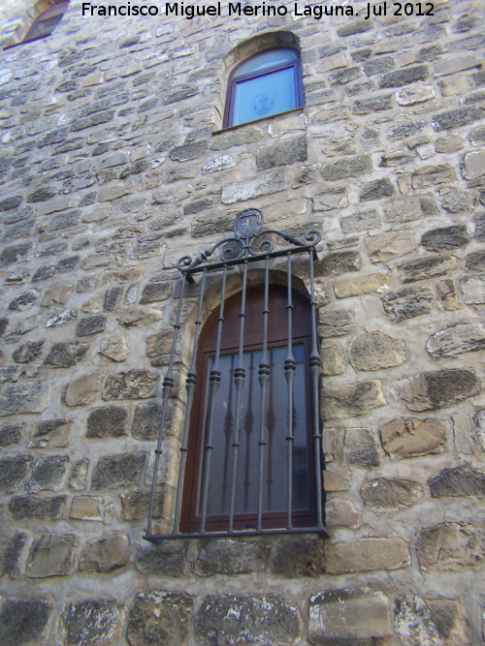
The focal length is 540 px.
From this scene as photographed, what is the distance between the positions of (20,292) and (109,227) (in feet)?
2.22

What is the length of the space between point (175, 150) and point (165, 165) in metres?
0.15

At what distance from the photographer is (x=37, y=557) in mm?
2277

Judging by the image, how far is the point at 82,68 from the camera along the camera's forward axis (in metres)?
4.70

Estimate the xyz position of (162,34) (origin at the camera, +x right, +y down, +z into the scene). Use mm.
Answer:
(-682, -2462, 4562)

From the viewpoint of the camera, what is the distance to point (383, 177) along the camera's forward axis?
2834 mm

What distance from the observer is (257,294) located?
2809mm

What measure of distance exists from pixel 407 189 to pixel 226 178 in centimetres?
109

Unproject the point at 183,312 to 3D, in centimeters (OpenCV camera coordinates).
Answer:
(-30, -5, 275)

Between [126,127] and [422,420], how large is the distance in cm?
305

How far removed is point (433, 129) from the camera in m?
2.93

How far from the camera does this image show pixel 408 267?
2465mm

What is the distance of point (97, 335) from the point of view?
287 cm

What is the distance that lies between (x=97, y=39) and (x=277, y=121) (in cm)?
252

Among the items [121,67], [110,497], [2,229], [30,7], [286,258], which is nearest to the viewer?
[110,497]

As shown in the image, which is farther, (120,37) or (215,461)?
(120,37)

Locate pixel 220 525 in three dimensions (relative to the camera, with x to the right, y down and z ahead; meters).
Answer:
(-0.09, 0.84, 2.21)

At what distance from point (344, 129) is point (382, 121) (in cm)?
22

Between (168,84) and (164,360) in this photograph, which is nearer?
(164,360)

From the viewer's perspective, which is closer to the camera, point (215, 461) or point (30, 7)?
point (215, 461)

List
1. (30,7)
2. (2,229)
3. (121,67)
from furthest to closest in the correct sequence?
(30,7), (121,67), (2,229)

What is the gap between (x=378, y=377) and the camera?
7.24 feet

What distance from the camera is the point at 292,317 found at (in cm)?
266
